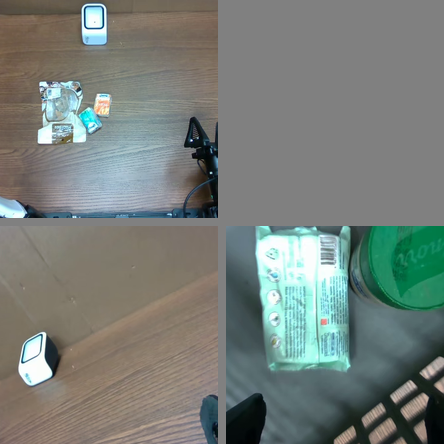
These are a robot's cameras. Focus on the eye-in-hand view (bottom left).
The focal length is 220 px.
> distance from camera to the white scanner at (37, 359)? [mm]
560
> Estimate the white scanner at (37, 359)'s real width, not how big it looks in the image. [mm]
118
